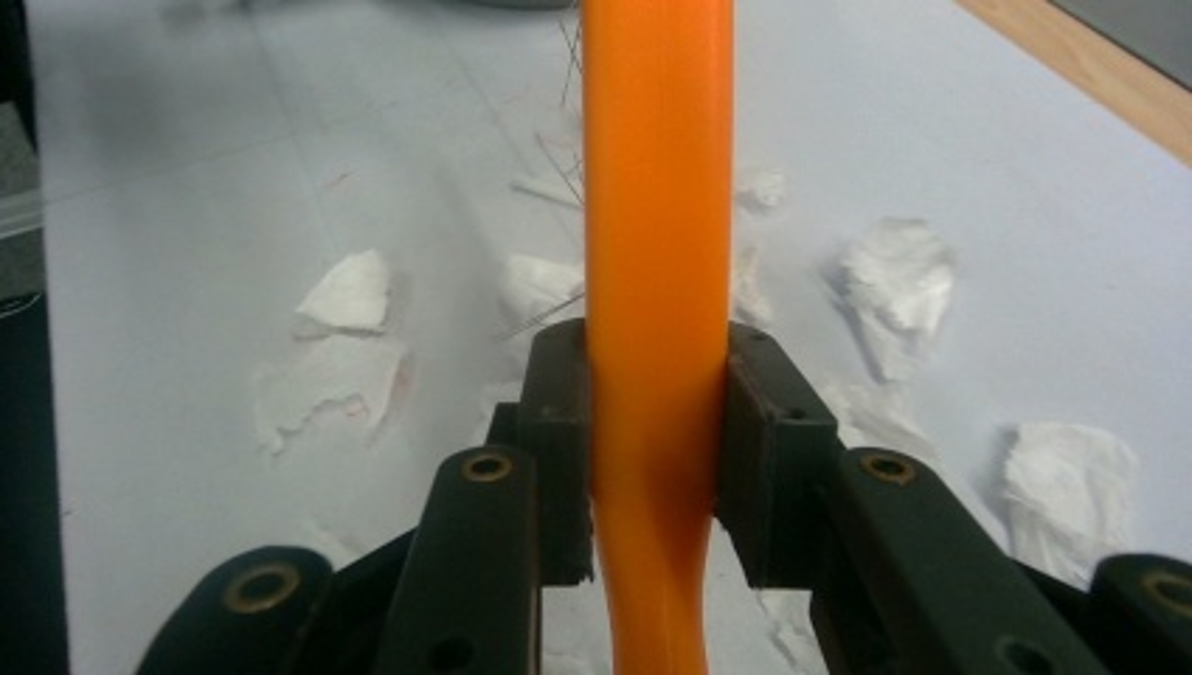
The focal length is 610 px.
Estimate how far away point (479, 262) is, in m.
0.25
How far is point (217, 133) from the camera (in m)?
0.29
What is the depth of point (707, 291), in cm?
8.8
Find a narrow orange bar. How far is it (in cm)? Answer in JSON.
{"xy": [656, 40], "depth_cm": 8.1}
